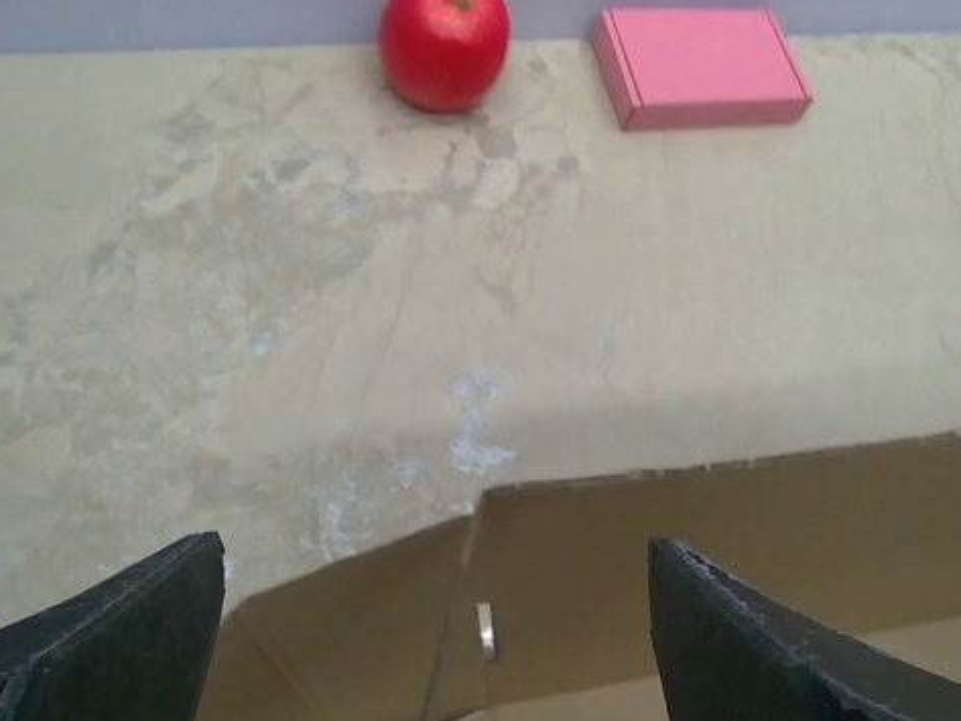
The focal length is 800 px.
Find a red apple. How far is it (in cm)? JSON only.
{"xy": [443, 35], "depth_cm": 43.3}
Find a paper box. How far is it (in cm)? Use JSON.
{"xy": [939, 539], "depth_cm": 27.7}
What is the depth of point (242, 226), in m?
0.434
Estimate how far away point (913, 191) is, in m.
0.534
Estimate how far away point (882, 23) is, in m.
0.583
